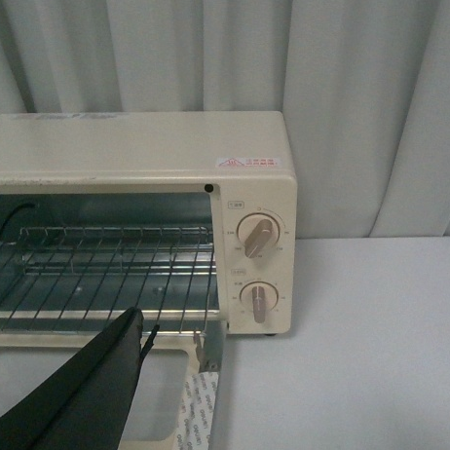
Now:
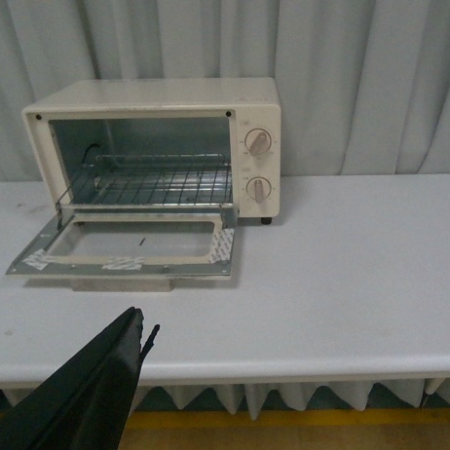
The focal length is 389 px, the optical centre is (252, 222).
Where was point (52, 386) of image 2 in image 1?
on the gripper
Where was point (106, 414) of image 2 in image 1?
on the gripper
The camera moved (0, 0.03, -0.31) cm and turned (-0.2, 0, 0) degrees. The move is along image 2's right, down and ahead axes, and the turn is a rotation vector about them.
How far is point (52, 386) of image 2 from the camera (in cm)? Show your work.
Same point in image 1: it moves with the camera, so can't triangulate
Depth ≈ 7.2 cm
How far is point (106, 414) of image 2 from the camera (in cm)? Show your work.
Same point in image 1: it moves with the camera, so can't triangulate
Depth ≈ 8.0 cm
